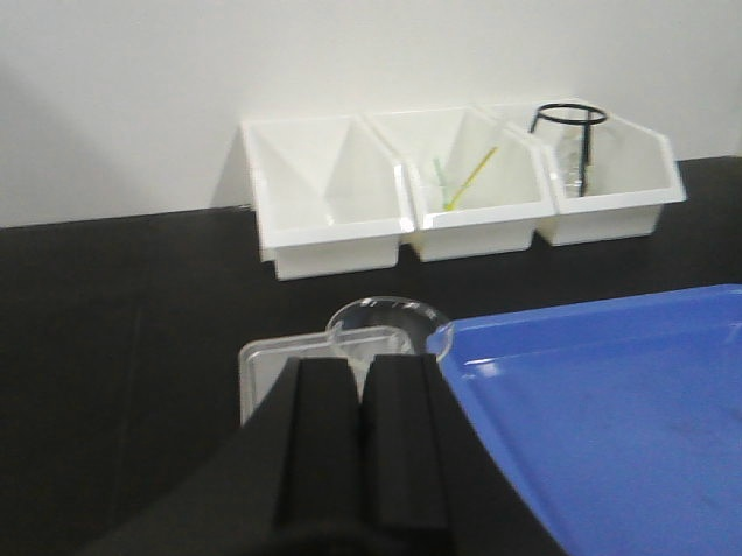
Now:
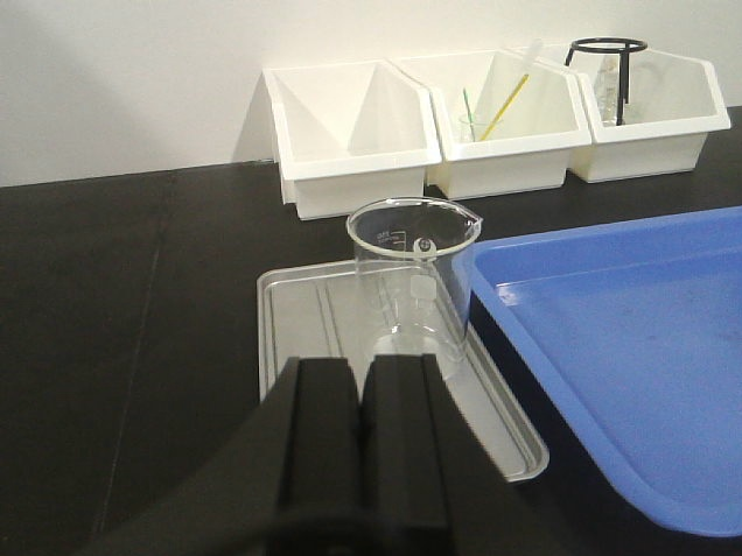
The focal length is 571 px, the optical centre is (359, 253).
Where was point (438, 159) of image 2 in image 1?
[411, 228]
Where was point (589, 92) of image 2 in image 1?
[553, 165]
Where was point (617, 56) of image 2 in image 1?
[580, 126]
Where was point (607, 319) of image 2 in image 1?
[565, 403]
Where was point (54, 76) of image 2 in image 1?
[34, 125]
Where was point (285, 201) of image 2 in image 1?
[263, 258]
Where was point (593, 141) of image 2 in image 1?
[556, 212]
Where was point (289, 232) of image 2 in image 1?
[268, 295]
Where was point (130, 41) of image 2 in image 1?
[112, 93]
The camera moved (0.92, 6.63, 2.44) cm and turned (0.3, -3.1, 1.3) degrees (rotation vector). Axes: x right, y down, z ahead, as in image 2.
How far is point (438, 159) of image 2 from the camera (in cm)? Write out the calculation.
Same point in image 1: (411, 228)
Lens distortion: small
Without the rotation = (411, 228) rotated by (-0.3, 3.1, -1.3) degrees = (442, 229)
Shift in y = 229 - 159 = 70 px
Pixels from centre = 229 - 253 = -24 px
Depth = (focal length × move down - pixels from centre × move ahead) / shift = (571 × 6.63 - (-24) × 2.44) / 70 = (3785.73 - (-58.56)) / 70 = 3844.29 / 70 = 54.9 cm
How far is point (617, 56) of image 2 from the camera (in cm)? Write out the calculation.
Same point in image 1: (580, 126)
Lens distortion: small
Without the rotation = (580, 126) rotated by (-0.3, 3.1, -1.3) degrees = (613, 121)
Shift in y = 121 - 56 = 65 px
Pixels from centre = 121 - 253 = -132 px
Depth = (focal length × move down - pixels from centre × move ahead) / shift = (571 × 6.63 - (-132) × 2.44) / 65 = (3785.73 - (-322.08)) / 65 = 4107.81 / 65 = 63.2 cm
